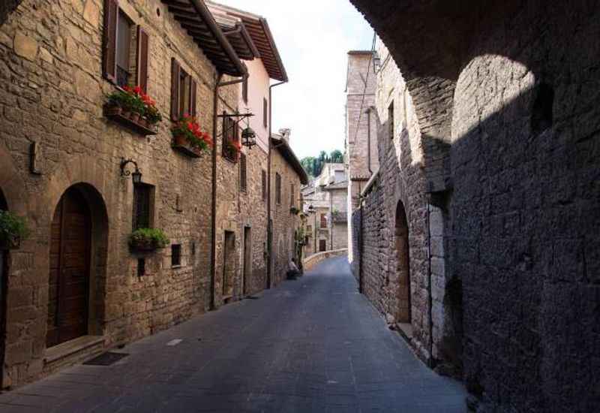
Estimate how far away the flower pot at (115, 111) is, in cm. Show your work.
Edge pixels: (105, 112), (122, 111)
Physical span ~ 24.0 cm
Span in the image = sqrt((122 - 105)**2 + (112 - 111)**2) = 17 px
Focal length ~ 480 px
Depth = focal length * physical span / span in the image = 480 * 24.0 / 17 = 677.6 cm
